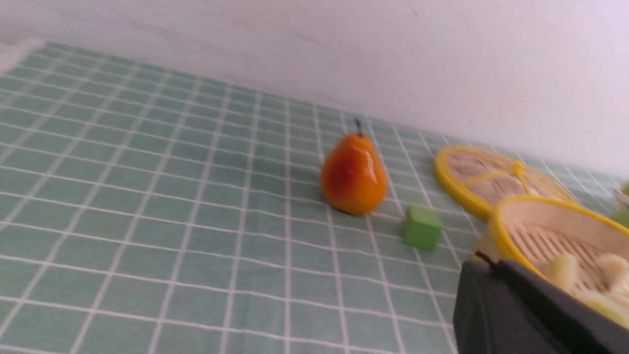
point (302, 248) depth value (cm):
45.4
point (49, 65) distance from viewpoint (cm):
66.6
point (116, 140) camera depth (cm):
53.6
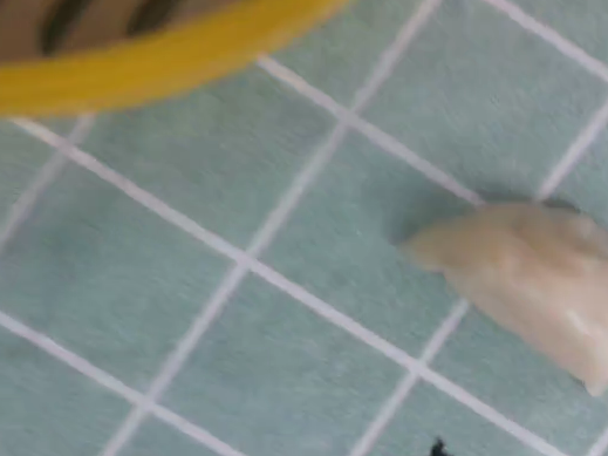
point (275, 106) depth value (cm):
23.8
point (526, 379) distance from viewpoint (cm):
24.7
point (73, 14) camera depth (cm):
23.0
